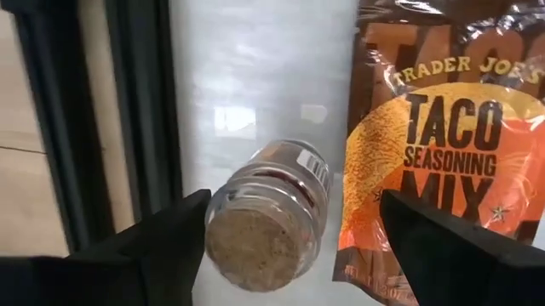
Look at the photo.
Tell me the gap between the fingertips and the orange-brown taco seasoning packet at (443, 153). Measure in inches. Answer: Roughly 2.3in
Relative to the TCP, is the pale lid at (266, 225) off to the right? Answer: No
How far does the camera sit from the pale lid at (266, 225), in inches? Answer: Roughly 3.1in
